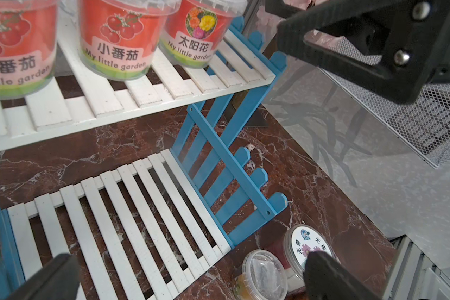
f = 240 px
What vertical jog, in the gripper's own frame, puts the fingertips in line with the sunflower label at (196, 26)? Up 7.2 cm.
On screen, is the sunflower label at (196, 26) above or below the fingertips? Above.
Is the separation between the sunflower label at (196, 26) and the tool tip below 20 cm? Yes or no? Yes.
